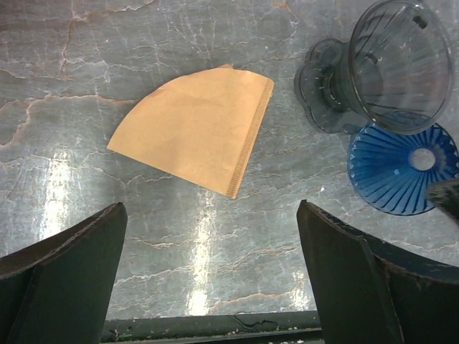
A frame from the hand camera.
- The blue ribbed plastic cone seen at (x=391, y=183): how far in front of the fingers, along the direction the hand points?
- 11.5 centimetres.
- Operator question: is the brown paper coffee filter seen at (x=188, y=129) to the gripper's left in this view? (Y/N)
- Y.
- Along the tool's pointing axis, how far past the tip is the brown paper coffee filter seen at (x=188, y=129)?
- 11.6 centimetres.
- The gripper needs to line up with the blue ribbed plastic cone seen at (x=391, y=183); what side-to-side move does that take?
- Right: 18.5 centimetres.
